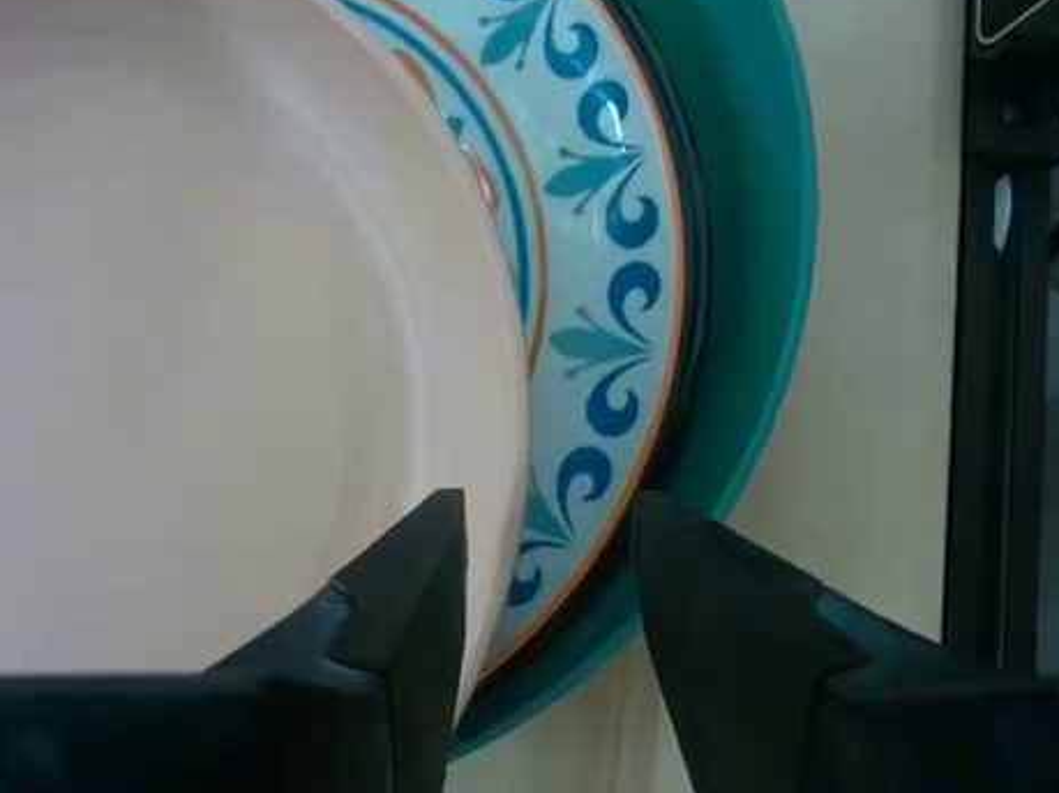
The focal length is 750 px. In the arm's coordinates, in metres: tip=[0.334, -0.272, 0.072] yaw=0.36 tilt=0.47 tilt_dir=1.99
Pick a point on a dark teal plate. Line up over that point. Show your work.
Dark teal plate: at (704, 12)
Where the gripper would land: (542, 508)
Offset right in the picture ≈ 0.036 m
Offset up in the picture ≈ 0.104 m
Picture right, in the arm's axes = (cos(yaw), sin(yaw)) = (cos(0.36), sin(0.36)) = (0.936, 0.352)
Picture up, in the arm's axes = (-sin(yaw), cos(yaw)) = (-0.352, 0.936)
Move = offset right × picture right + offset up × picture up = 0.036 × (0.936, 0.352) + 0.104 × (-0.352, 0.936) = (-0.003, 0.110) m
Goal = tip + move = (0.334, -0.272) + (-0.003, 0.110) = (0.331, -0.162) m
Length of the move = √((-0.003)² + 0.110²) = 0.110 m
Lined up before moving (within 0.02 m)? 0.110 ≥ 0.02, so no
